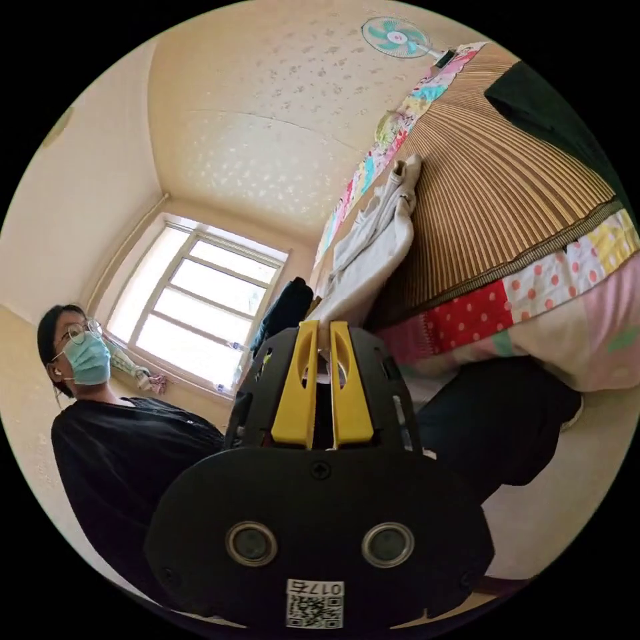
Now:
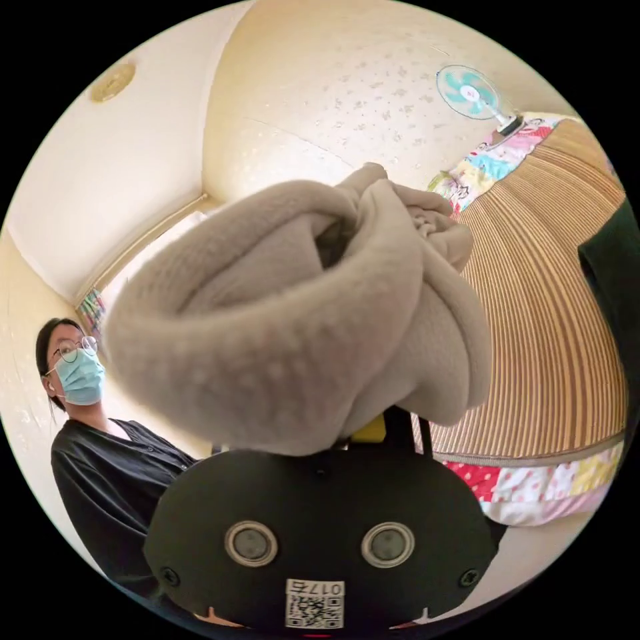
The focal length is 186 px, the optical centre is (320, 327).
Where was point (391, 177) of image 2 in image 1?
[340, 128]
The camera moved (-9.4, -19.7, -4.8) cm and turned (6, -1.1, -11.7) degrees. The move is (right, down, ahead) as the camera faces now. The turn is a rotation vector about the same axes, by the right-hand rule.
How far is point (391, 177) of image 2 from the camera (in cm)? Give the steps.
Same point in image 1: (340, 128)
Lens distortion: too large to triangulate
Depth ≈ 124.4 cm
